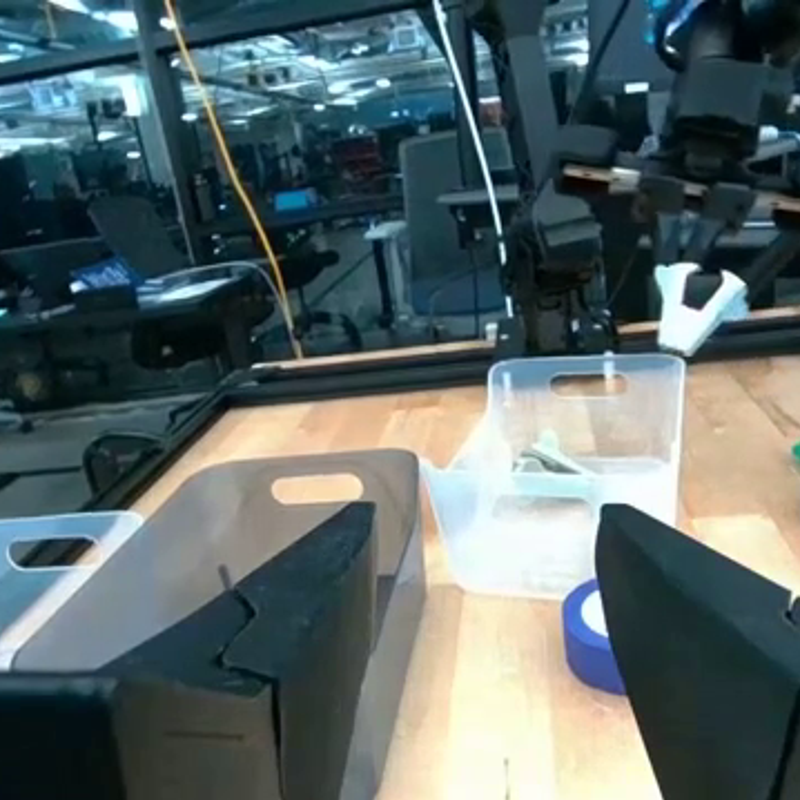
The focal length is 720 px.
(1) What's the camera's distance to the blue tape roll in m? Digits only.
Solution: 0.366
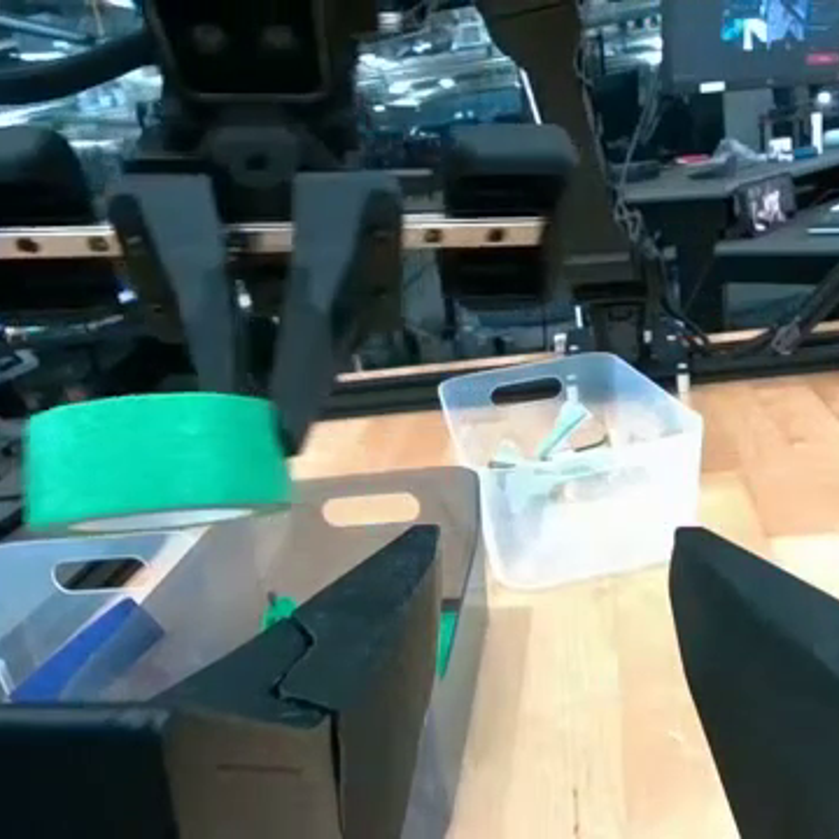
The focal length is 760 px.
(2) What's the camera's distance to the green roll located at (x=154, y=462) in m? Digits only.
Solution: 0.158
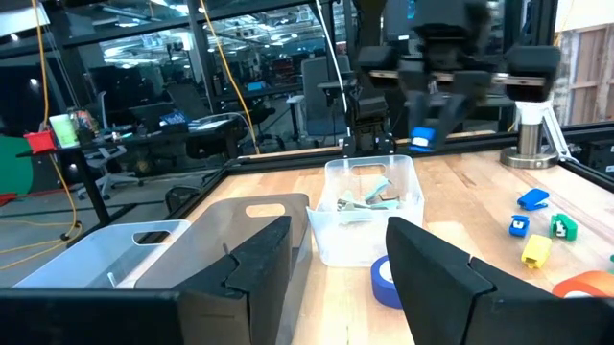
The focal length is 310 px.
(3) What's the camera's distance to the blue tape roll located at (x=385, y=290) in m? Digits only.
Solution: 0.335
